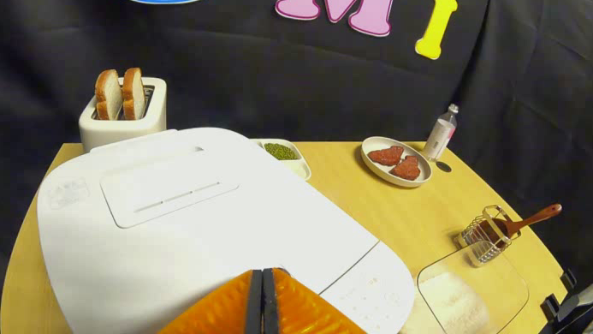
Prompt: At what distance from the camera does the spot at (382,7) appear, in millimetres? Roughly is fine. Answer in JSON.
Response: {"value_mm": 586}

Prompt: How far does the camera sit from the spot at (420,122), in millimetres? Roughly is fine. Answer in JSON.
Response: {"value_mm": 957}

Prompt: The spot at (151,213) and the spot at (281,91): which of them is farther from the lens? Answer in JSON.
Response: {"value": "spot at (281,91)"}

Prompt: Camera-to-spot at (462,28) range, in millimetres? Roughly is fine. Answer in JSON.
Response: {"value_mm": 736}

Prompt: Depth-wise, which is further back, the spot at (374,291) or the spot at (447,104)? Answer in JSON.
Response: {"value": "spot at (447,104)"}

